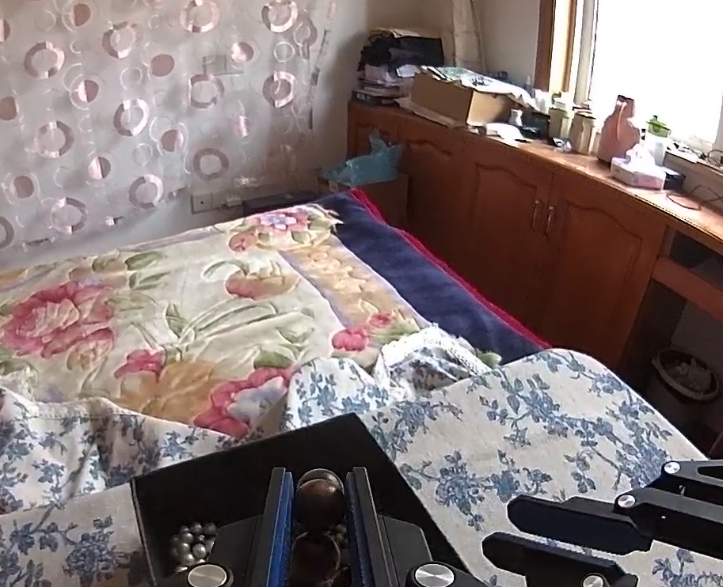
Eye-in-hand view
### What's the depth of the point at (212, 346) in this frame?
85.8 cm

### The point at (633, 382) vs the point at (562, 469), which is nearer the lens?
the point at (562, 469)

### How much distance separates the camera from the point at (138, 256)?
115.4 cm

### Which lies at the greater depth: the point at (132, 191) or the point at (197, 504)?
the point at (132, 191)

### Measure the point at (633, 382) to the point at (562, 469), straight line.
134.7 cm

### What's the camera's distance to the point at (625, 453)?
32.0 cm

